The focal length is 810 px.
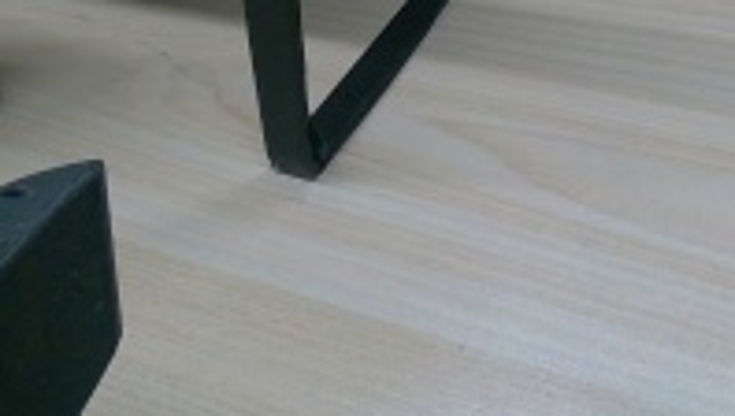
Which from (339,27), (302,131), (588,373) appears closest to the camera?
(588,373)

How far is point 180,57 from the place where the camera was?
0.655 feet

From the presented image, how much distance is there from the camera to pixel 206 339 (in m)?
0.13

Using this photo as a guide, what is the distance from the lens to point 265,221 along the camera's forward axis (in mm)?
152

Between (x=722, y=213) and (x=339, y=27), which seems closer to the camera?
(x=722, y=213)

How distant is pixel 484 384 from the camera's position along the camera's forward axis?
0.12 m

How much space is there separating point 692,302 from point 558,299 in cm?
2.1

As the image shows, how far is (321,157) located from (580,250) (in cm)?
5.3

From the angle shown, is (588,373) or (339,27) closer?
(588,373)

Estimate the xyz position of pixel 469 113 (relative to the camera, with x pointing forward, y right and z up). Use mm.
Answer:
(175, 22, 21)

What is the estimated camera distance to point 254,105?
0.18 m

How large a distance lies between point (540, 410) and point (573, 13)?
0.12 metres

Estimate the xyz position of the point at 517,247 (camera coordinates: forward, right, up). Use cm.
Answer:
(14.3, 2.7, -0.7)

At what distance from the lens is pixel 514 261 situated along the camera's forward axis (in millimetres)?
141

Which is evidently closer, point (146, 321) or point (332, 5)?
point (146, 321)

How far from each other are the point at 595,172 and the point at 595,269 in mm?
27

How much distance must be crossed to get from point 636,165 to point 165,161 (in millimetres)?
95

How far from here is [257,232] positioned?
14.9cm

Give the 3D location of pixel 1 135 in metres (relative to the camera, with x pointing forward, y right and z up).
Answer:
(0.178, -0.080, 0.016)

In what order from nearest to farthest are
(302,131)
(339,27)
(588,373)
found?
(588,373), (302,131), (339,27)

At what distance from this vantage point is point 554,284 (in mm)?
136

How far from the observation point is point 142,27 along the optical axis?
0.21 meters
